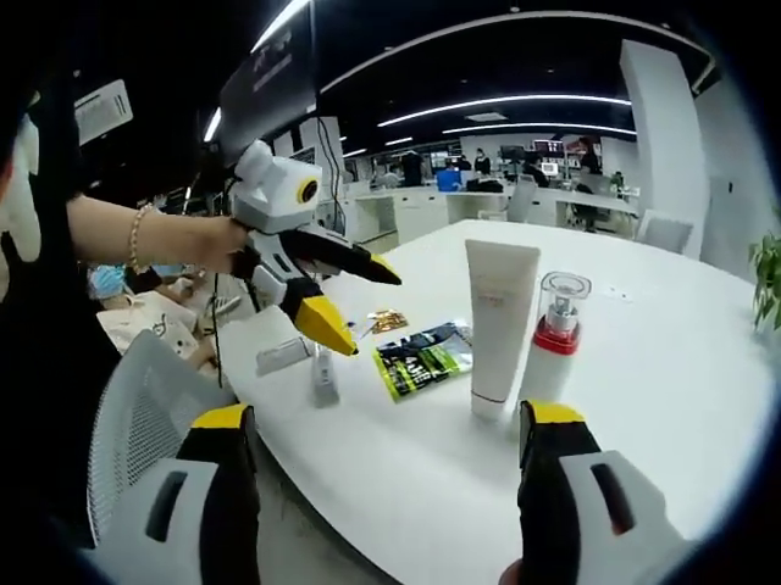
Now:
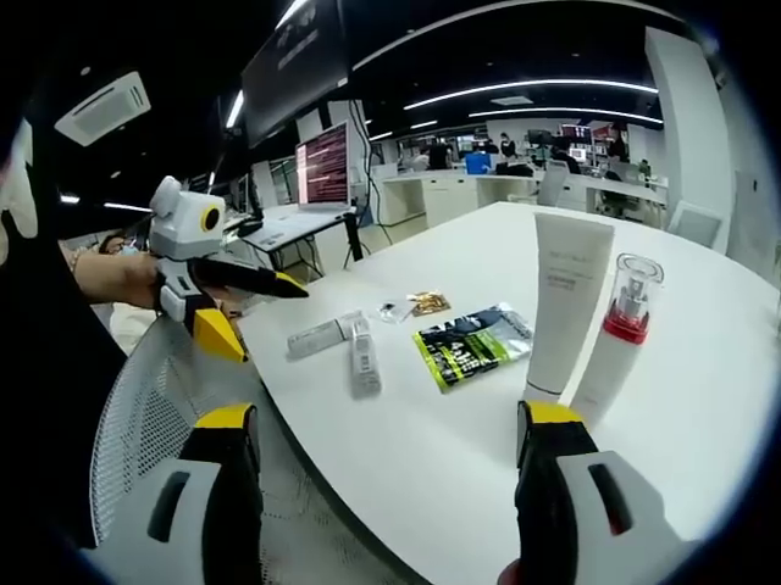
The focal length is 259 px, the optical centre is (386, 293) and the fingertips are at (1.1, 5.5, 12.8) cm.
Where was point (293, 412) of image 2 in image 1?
[263, 423]
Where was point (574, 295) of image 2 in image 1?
[503, 313]
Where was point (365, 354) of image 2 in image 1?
[325, 368]
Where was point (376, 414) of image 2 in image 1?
[336, 424]
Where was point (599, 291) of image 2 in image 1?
[529, 309]
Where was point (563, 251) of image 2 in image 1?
[490, 273]
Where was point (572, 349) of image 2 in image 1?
[509, 361]
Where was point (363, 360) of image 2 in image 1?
[323, 373]
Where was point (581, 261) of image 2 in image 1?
[508, 281]
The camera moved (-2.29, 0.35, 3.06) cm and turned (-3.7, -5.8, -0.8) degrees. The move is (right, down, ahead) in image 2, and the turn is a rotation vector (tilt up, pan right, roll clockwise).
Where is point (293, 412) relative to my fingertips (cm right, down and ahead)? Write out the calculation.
Same point in image 1: (263, 423)
Lens distortion: too large to triangulate
Estimated depth: about 27.4 cm
Right of the camera: about -11.3 cm
Down from the camera: about 14.4 cm
From the fingertips = (right, down, depth) - fingertips = (-11.3, 14.4, 27.4) - (1.1, 5.5, 12.8) = (-12.4, 8.9, 14.6) cm
Would closing now pinch that exact spot? no
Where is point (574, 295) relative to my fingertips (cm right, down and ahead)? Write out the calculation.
Same point in image 1: (503, 313)
Lens distortion: too large to triangulate
Estimated depth: about 15.2 cm
Right of the camera: about 13.6 cm
Down from the camera: about 0.1 cm
From the fingertips = (right, down, depth) - fingertips = (13.6, 0.1, 15.2) - (1.1, 5.5, 12.8) = (12.5, -5.4, 2.4) cm
Would closing now pinch that exact spot? no
